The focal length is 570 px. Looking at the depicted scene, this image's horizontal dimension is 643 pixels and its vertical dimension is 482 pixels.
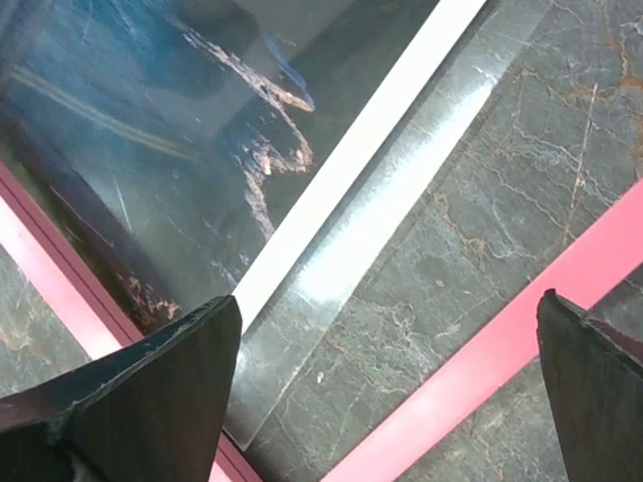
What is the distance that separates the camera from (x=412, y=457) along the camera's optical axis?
0.755 feet

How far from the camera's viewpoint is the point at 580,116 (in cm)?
20.1

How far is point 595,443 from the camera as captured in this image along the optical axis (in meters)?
0.101

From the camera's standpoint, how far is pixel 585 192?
20.2cm

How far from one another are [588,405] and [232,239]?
203mm

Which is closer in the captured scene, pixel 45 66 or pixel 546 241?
pixel 546 241

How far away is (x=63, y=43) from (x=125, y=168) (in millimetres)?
82

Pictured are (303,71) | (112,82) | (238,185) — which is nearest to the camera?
(303,71)

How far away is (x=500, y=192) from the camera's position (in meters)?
0.218

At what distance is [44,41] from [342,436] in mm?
272

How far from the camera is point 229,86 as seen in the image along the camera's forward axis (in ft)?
0.907

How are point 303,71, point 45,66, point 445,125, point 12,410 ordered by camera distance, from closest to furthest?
point 12,410 → point 445,125 → point 303,71 → point 45,66

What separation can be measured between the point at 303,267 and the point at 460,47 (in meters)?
0.118

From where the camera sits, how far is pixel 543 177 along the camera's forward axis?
20.9 centimetres

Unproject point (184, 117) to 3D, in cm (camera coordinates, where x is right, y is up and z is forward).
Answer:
(-6.6, 6.1, 29.1)

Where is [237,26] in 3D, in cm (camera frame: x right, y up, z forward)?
(-3.8, 10.0, 27.2)

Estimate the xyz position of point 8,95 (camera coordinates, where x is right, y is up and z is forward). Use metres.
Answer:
(-0.181, 0.085, 0.356)

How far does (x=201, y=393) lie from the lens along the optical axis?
0.122 meters

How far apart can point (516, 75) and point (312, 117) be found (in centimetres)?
9.0

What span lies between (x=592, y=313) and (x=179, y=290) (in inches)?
7.79

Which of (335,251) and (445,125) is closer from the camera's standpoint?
(445,125)

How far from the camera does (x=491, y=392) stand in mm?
202
